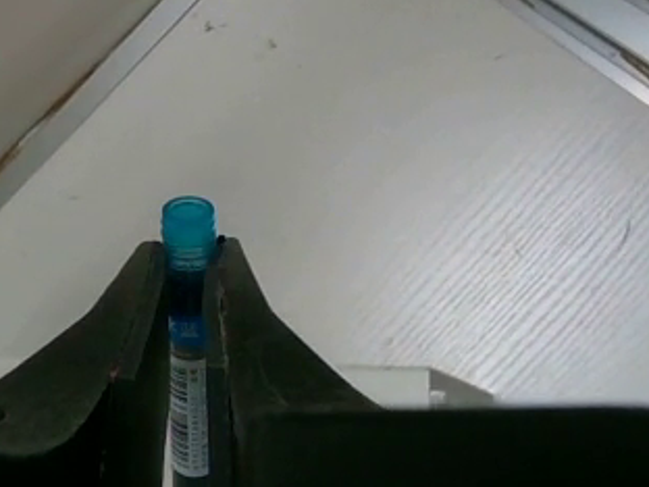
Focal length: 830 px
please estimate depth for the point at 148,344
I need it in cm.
9.8
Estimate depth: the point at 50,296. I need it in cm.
46.9
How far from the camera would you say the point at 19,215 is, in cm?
49.3
